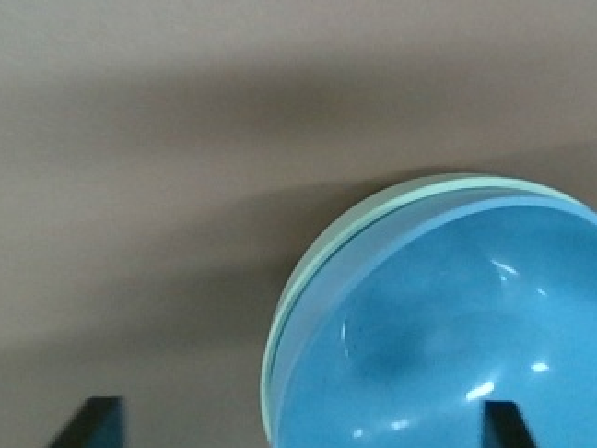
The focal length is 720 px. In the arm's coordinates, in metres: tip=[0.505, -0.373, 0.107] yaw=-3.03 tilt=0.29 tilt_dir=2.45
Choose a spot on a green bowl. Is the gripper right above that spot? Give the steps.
Green bowl: pixel (306, 284)
Going straight down, the gripper lands at: (259, 233)
Gap right in the picture ≈ 0.012 m
Gap up in the picture ≈ -0.002 m
Picture right, in the arm's axes = (cos(yaw), sin(yaw)) = (cos(-3.03), sin(-3.03)) = (-0.994, -0.111)
Picture up, in the arm's axes = (-sin(yaw), cos(yaw)) = (0.111, -0.994)
Move = gap right × picture right + gap up × picture up = 0.012 × (-0.994, -0.111) + (-0.002) × (0.111, -0.994) = (-0.012, 0.001) m
Goal = tip + move = (0.505, -0.373) + (-0.012, 0.001) = (0.493, -0.372) m
Length of the move = √((-0.012)² + 0.001²) = 0.012 m
Lined up (within 0.02 m)? 0.012 < 0.02, so yes
